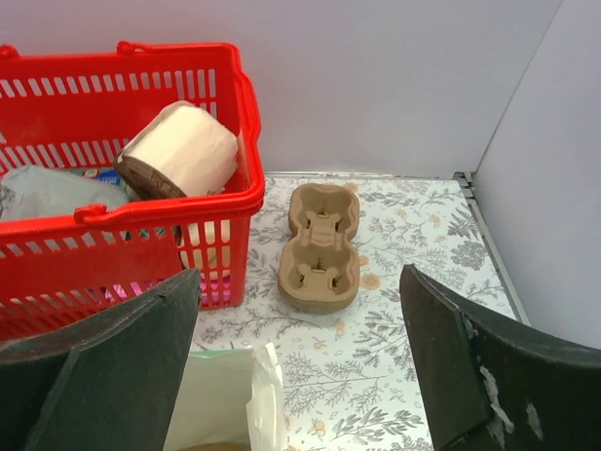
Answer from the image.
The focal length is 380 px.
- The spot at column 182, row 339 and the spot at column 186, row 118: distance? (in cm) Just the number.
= 38.5
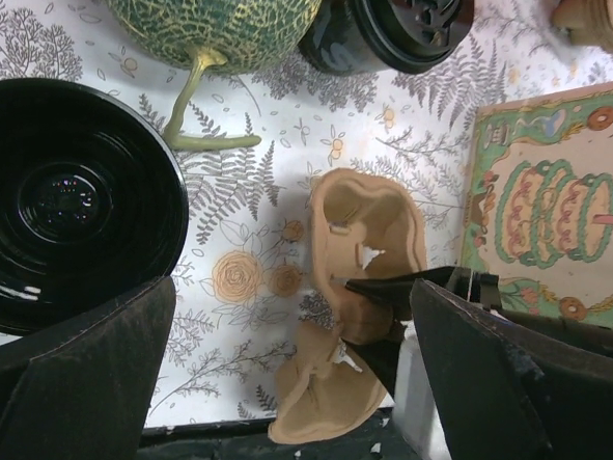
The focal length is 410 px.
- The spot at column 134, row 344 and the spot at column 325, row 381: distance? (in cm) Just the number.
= 23.9
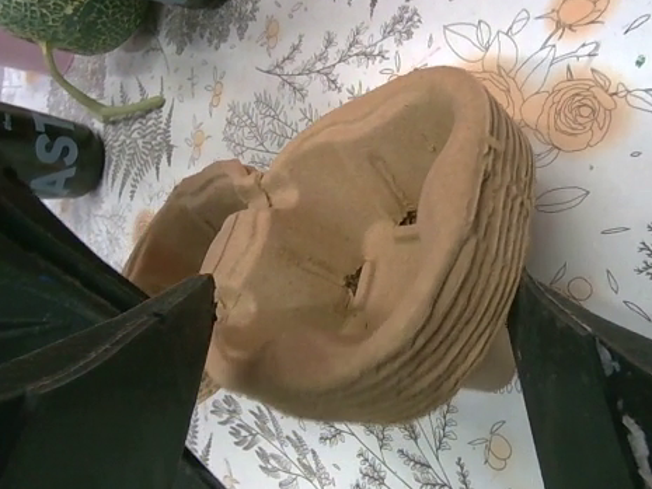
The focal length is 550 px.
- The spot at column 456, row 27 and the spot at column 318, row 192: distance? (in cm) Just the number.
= 9.5
